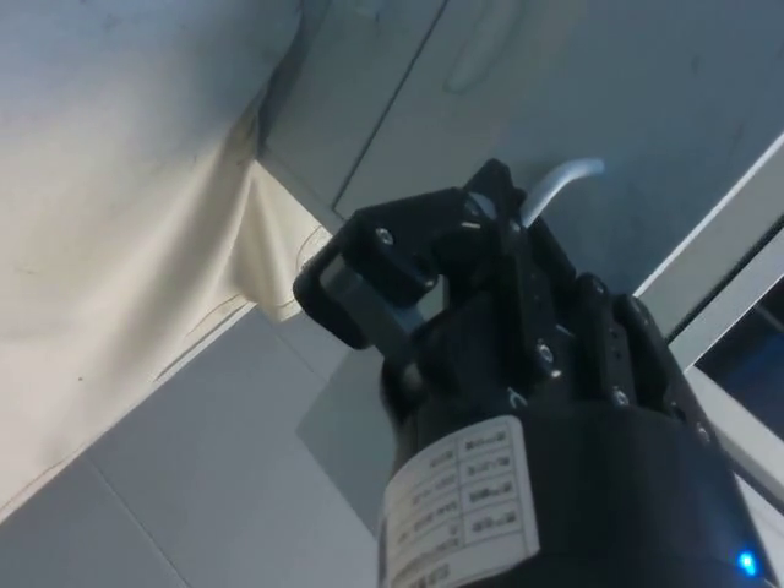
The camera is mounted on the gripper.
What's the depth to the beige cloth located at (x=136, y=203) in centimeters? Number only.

52.1

